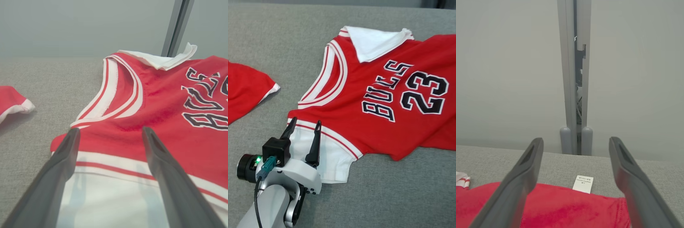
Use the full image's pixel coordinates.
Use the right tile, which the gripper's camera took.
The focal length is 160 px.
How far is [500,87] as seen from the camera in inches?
20.43

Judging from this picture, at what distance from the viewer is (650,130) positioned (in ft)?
1.69

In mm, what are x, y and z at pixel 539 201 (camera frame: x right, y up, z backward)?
(-40, -113, -204)

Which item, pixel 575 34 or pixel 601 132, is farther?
pixel 601 132

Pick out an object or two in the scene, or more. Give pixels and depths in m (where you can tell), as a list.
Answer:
- red hem (567, 207): 0.193 m
- vertical post (571, 77)

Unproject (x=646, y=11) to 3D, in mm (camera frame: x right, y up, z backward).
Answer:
(165, 222, -363)

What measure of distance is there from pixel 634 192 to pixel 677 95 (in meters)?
0.47

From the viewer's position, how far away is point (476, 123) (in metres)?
0.60

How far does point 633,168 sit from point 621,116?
455 mm

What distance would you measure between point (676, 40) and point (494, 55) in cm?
46.0

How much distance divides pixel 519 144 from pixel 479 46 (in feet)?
1.14

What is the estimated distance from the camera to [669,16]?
357 mm

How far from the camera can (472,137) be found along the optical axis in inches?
25.19

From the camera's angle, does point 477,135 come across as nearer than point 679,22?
No

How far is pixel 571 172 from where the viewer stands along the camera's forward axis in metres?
0.25

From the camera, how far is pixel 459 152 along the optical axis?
30.9 cm

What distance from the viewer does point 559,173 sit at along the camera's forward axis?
25.3 centimetres

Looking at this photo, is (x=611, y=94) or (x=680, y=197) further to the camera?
(x=611, y=94)
